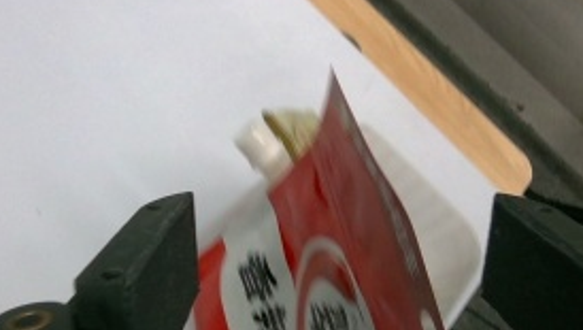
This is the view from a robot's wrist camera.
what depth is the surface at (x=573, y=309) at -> about 7.1 cm
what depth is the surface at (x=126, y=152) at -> about 35.6 cm
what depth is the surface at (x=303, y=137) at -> about 24.5 cm
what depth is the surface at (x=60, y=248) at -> about 30.9 cm
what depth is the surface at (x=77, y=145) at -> about 34.7 cm
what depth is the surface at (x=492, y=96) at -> about 144.0 cm
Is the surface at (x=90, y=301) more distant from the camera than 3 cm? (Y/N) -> Y
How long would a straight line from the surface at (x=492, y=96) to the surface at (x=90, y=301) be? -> about 154.0 cm
